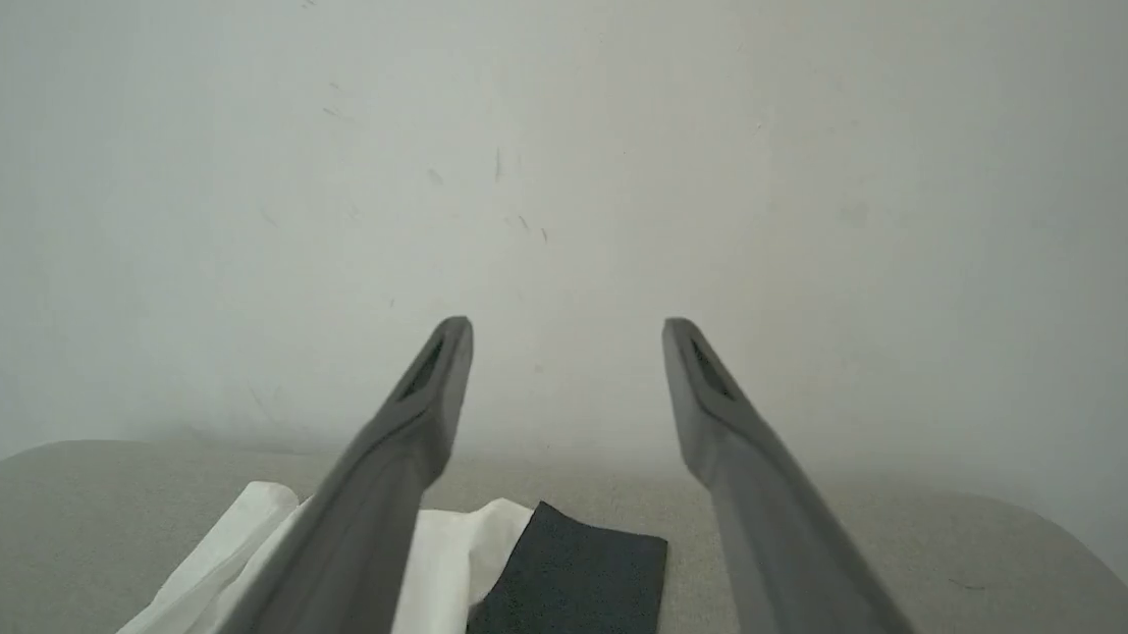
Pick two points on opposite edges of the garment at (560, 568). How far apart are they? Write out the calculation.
Actual size ~ 10.9 cm
Edge pixels: (503, 568), (665, 568)
Apparent size = 665 - 503 = 162 px
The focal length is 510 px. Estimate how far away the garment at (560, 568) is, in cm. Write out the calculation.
Depth = focal length * actual size / apparent size = 510 * 10.9 / 162 = 34.3 cm
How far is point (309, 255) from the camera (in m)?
0.521
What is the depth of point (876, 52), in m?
0.349
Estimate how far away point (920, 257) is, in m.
0.404
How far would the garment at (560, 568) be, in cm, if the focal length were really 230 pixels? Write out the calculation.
Depth = focal length * actual size / apparent size = 230 * 10.9 / 162 = 15.5 cm
